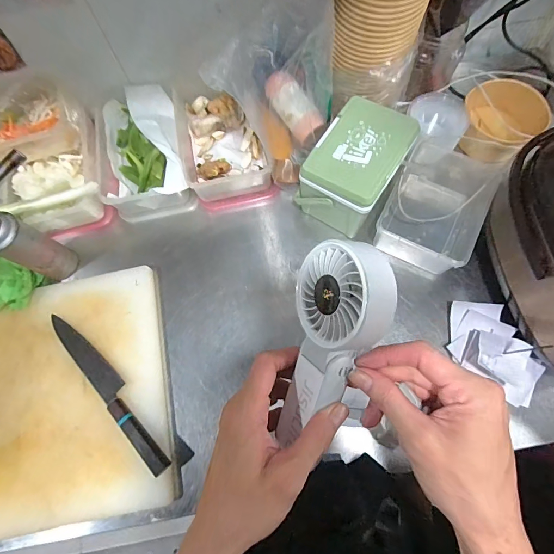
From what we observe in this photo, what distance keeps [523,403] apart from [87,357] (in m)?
0.706

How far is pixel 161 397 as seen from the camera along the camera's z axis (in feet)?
1.977

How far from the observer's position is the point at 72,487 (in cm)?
55.4

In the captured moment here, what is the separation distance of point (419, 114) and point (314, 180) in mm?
283

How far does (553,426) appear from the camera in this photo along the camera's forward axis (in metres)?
0.555

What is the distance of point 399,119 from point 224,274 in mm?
401

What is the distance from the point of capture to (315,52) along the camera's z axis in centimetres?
49.3

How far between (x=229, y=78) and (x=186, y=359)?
45.5 cm

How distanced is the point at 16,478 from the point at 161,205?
0.512 meters

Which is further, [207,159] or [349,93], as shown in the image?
[207,159]

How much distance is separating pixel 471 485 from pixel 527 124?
0.717 metres

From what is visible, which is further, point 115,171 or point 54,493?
point 115,171

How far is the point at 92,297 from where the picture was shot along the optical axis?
637 mm

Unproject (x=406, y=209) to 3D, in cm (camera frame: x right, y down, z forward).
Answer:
(24.7, -12.8, 67.3)

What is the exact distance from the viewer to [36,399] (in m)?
0.596

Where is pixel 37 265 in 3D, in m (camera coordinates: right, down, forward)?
(-0.412, -0.019, 0.611)

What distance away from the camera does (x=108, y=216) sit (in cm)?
70.3

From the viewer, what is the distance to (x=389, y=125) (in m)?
0.569

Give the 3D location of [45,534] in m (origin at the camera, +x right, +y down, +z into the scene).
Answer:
(-0.362, 0.403, 0.556)

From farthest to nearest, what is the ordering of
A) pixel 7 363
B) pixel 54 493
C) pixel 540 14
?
pixel 540 14
pixel 7 363
pixel 54 493

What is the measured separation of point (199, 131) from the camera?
0.714 m

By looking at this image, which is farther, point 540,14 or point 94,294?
point 540,14

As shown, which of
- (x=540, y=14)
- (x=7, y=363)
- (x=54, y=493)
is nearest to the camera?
(x=54, y=493)
